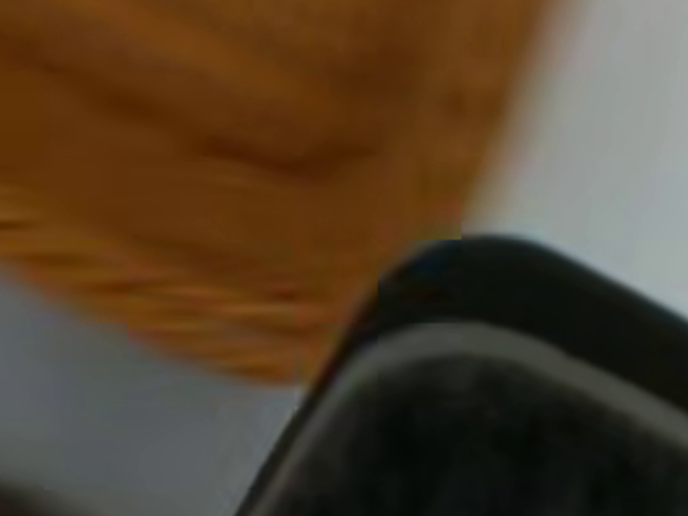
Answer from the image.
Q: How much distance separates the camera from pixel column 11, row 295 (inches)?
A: approx. 12.6 inches
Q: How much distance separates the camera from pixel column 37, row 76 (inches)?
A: approx. 12.0 inches
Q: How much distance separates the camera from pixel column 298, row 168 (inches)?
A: approx. 11.5 inches
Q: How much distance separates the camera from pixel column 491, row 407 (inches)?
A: approx. 3.6 inches
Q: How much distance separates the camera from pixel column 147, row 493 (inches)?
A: approx. 12.3 inches
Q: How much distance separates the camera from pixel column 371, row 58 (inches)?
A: approx. 11.3 inches
